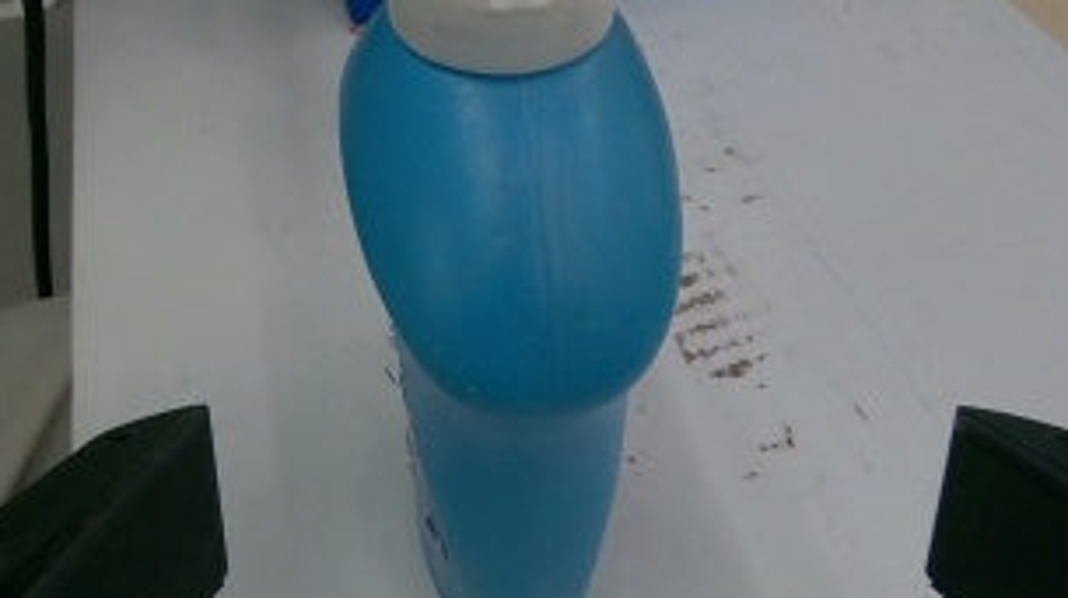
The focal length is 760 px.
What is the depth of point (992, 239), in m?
0.322
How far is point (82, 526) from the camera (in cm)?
6.8
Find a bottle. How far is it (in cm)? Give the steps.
Location: (516, 323)
Edges: (391, 321), (679, 263)
Apparent span = sqrt((679 - 391)^2 + (321 - 263)^2) = 294 px
Actual span ≈ 4.3 cm
Depth = focal length * actual span / apparent span = 760 * 4.3 / 294 = 11.1 cm
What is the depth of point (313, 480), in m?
0.260
